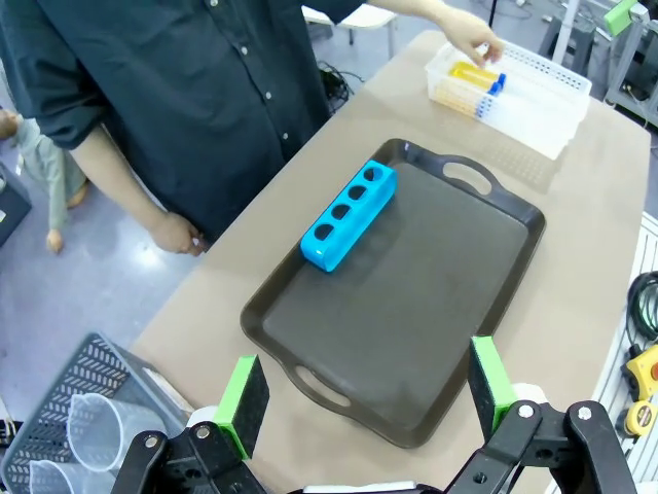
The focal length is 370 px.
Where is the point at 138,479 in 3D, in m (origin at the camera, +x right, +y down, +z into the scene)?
(-0.049, 0.057, 0.073)

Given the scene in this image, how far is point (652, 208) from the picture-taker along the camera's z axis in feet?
4.812

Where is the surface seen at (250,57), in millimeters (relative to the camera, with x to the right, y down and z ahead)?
(-130, -318, 540)

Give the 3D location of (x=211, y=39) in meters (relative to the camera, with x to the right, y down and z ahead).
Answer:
(-0.179, -0.319, 0.477)

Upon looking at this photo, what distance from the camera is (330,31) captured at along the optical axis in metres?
2.335

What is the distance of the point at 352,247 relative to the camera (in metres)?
0.534

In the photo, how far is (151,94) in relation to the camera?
1.524 ft

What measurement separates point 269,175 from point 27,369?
1863mm

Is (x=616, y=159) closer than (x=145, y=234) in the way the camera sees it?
Yes

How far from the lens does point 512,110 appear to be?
549 mm

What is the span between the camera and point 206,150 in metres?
0.587

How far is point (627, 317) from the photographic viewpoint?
0.549 metres

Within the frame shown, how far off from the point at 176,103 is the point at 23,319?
6.539 feet

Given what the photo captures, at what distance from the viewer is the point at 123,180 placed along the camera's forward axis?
0.576 m

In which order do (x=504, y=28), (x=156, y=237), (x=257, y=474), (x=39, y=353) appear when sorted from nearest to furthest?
(x=257, y=474) < (x=156, y=237) < (x=39, y=353) < (x=504, y=28)

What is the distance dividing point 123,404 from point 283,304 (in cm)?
25.4

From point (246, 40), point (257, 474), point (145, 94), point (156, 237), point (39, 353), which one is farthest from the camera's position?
point (39, 353)

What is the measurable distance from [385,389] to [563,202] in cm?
41.9

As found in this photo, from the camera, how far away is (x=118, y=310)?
5.143ft

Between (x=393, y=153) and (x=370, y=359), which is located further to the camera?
(x=393, y=153)

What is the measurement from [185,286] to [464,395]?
0.429m

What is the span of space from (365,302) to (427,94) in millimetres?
439

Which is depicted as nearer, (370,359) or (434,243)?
(370,359)
